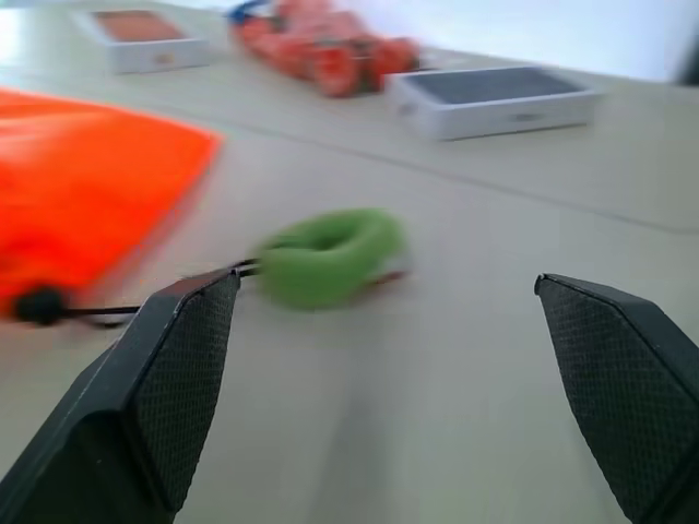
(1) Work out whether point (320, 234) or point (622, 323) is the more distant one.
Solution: point (320, 234)
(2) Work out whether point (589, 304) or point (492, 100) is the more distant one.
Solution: point (492, 100)
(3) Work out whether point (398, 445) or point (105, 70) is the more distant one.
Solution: point (105, 70)
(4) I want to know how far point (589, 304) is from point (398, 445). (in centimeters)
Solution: 8.0
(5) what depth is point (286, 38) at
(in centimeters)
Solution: 45.7
